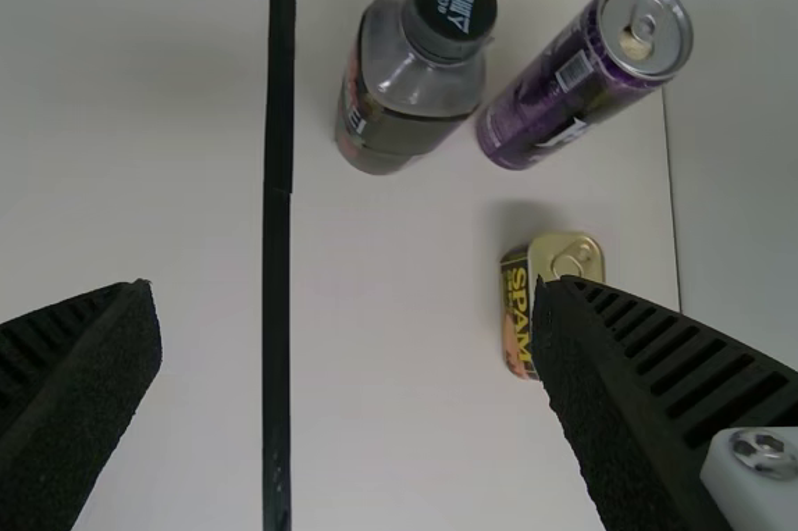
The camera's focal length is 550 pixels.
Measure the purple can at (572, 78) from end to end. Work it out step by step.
Actual size ≈ 15.7 cm
Opposite edges: (478, 141), (682, 5)
Size in pixels = √((682 - 478)² + (141 - 5)²) = 245 px
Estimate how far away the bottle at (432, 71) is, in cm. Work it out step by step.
Actual size ≈ 6.9 cm
Opposite edges: (352, 53), (484, 83)
Size in pixels = √((484 - 352)² + (83 - 53)²) = 135 px
Depth = focal length · actual size / size in pixels = 550 · 6.9 / 135 = 28.1 cm
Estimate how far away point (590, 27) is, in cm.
27.5
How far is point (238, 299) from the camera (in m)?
0.359
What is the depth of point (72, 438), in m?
0.081
